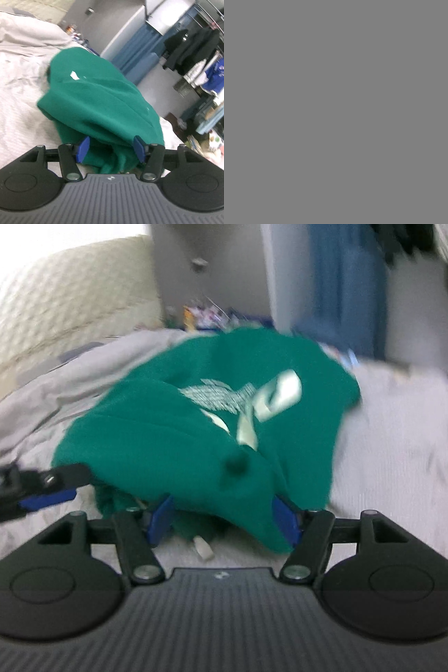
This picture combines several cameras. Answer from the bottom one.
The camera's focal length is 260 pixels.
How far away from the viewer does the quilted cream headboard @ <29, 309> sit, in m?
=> 0.641 meters
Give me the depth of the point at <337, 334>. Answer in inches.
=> 51.9 inches
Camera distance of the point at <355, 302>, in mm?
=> 1078 millimeters
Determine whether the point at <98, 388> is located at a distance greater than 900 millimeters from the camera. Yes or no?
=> No
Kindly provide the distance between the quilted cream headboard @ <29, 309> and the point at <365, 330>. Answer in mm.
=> 1691 millimeters
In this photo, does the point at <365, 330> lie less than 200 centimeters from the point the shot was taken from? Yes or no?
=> Yes
